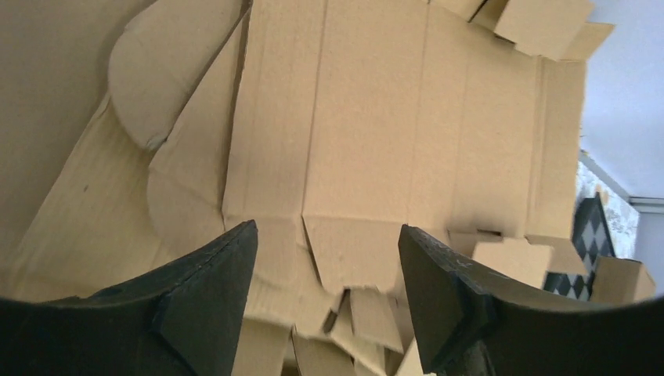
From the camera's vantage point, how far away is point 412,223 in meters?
0.25

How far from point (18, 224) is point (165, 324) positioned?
0.11 metres

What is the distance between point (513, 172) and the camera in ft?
1.02

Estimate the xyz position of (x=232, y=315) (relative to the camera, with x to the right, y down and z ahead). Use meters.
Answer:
(-0.034, 0.042, 0.115)

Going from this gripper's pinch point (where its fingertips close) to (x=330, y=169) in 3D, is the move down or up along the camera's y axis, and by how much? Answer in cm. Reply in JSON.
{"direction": "up", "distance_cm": 3.2}

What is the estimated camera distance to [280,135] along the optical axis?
188 mm

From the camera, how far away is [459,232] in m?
0.27

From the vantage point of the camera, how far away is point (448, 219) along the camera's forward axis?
267 millimetres

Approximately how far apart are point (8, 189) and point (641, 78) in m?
0.54

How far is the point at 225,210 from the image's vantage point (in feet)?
0.55

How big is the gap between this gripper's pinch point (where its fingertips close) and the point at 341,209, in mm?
62

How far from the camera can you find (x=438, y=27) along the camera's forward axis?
0.835ft

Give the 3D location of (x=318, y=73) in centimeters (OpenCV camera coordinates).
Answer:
(-0.9, -7.1, 20.1)

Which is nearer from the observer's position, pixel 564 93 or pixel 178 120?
pixel 178 120

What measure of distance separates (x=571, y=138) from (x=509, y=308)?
0.33 m

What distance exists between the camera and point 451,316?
0.09m

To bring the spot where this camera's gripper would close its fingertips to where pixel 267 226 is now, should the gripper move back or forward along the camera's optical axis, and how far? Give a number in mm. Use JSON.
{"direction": "forward", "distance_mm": 34}

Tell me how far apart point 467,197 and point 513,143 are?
0.258 feet

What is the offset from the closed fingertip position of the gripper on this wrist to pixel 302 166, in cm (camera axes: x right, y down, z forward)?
(-1.6, -3.3, 4.8)

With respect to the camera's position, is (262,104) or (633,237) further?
(633,237)

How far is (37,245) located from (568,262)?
38.6cm

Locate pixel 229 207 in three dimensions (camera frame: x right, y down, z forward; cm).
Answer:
(-5.3, 0.8, 17.0)

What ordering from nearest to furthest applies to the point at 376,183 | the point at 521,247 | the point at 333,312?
1. the point at 333,312
2. the point at 376,183
3. the point at 521,247

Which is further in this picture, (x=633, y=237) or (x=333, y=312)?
(x=633, y=237)

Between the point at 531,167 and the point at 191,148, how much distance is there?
11.88 inches

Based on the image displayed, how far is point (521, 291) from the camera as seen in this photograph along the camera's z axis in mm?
76

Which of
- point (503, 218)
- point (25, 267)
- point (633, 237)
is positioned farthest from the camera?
point (633, 237)
